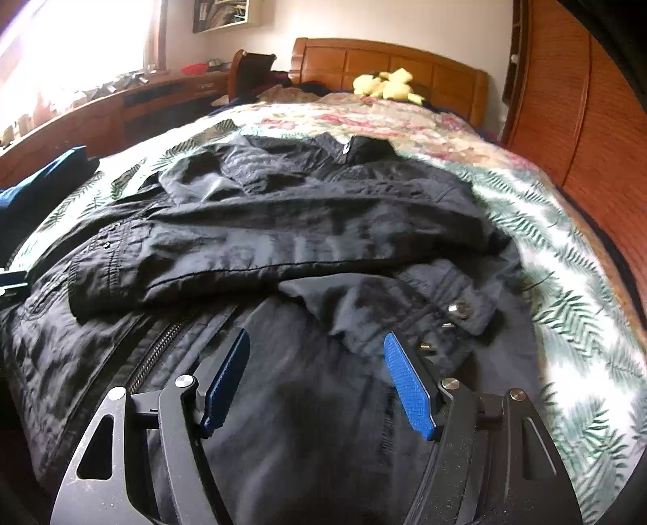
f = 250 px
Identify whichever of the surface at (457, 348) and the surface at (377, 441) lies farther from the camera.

I'd go with the surface at (457, 348).

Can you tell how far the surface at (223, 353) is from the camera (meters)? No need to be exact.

Looks like 0.09 m.

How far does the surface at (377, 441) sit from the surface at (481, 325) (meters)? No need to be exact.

roughly 0.11 m

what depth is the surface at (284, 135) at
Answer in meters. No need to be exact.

It's about 0.56 m away.

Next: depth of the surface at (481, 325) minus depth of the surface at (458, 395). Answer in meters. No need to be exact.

That's about 0.09 m.

